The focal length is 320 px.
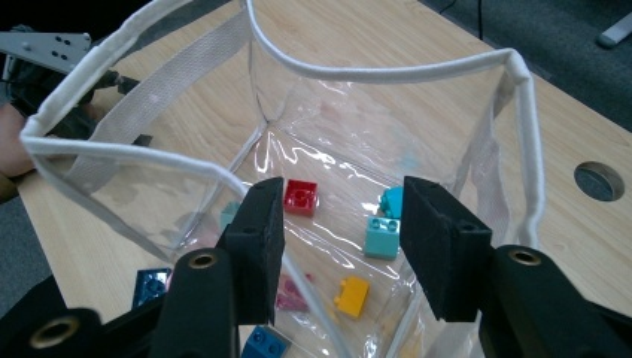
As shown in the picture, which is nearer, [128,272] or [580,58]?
[128,272]

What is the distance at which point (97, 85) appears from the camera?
38.9 centimetres

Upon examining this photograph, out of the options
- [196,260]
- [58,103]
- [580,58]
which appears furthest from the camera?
[580,58]

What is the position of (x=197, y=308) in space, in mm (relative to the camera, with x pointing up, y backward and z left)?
(-22, -54, 20)

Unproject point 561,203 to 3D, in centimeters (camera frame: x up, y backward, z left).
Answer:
(-2.5, -34.3, -26.3)

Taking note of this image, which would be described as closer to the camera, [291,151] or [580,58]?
[291,151]

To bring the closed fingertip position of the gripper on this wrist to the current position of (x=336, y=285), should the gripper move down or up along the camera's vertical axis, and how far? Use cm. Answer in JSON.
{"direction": "down", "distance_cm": 9.5}

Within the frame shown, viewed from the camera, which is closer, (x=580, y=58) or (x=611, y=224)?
(x=611, y=224)

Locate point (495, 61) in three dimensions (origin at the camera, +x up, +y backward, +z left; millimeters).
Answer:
(59, -161, -91)

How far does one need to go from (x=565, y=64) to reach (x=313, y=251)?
57.22 inches

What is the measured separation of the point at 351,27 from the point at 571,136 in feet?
1.055

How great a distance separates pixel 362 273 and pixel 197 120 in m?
0.279

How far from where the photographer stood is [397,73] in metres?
0.165

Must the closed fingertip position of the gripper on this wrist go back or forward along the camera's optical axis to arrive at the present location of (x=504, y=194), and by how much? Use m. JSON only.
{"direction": "forward", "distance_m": 0.062}

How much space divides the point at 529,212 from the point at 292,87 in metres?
0.352

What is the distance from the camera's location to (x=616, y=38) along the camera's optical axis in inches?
49.56

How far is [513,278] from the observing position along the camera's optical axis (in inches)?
2.41

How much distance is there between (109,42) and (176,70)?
0.183ft

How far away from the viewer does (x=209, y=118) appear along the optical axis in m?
0.418

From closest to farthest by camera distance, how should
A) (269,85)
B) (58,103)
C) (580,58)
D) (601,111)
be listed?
(58,103) → (269,85) → (601,111) → (580,58)

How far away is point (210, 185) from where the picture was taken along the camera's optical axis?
0.374 m

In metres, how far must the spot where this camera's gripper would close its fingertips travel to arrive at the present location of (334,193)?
0.249

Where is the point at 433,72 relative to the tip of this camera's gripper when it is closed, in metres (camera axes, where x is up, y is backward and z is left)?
(0.063, -0.050, -0.051)

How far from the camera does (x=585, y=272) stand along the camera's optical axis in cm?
31.1

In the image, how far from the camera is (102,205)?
0.218 meters

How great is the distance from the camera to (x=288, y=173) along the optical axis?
37.5 cm

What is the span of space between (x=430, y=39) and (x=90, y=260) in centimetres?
51.0
